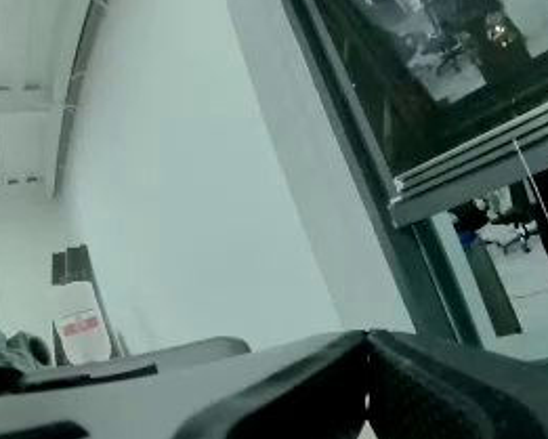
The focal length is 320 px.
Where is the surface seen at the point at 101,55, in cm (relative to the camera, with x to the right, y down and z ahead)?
(-99.4, -85.3, 160.0)

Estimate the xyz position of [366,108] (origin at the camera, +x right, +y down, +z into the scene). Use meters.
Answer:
(0.239, -0.298, 0.788)

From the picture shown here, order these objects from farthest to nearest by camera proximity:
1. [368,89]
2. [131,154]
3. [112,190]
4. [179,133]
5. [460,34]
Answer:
[112,190], [131,154], [179,133], [368,89], [460,34]

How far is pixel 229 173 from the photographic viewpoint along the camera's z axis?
79.0 centimetres

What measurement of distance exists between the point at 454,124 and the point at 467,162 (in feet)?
0.321

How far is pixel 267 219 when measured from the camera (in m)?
0.715

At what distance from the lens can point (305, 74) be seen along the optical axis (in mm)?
822

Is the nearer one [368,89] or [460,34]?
[460,34]

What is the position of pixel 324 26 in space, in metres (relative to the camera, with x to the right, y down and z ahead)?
(0.123, -0.558, 0.811)

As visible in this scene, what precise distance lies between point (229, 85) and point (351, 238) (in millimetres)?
464

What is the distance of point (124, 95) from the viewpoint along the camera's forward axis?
1329 mm

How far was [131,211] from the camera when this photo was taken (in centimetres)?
146.9

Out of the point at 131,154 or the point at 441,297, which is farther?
the point at 131,154

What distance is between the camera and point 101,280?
243.1cm

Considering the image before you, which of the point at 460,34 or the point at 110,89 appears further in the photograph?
the point at 110,89

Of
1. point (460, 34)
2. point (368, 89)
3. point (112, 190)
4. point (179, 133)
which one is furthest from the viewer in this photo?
point (112, 190)

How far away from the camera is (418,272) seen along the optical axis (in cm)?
78.4

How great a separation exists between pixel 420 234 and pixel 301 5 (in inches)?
31.06

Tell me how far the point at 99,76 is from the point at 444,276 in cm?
194.3

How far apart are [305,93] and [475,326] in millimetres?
899

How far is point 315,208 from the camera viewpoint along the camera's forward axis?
682mm

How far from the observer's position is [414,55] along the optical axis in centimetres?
65.7

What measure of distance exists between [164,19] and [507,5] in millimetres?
1024
